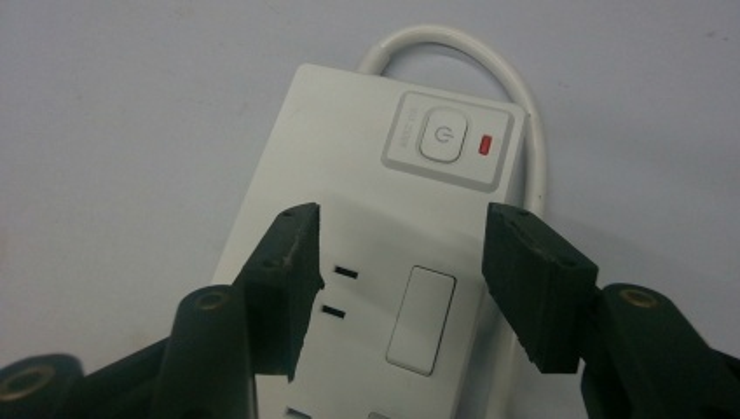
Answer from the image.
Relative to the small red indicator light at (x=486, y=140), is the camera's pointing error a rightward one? no
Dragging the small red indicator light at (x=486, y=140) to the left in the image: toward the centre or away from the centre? toward the centre
